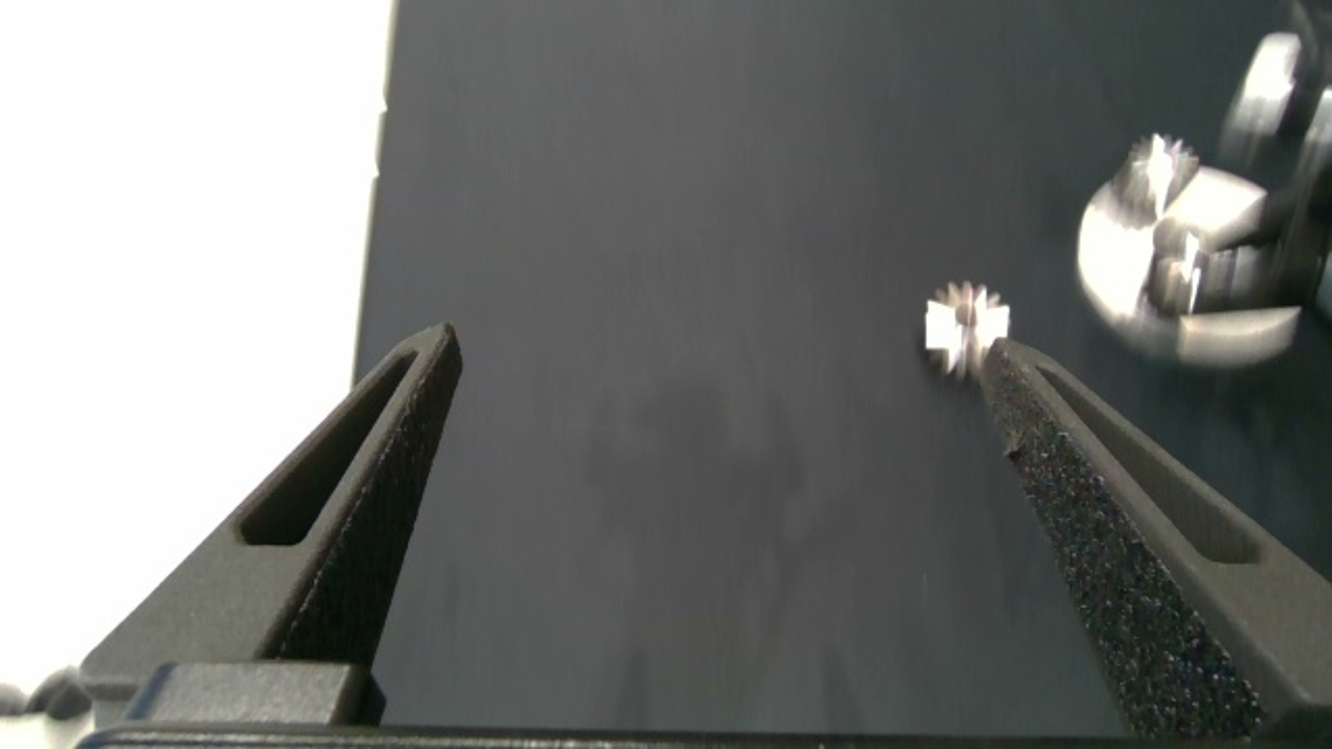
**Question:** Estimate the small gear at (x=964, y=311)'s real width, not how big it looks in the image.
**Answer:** 46 millimetres

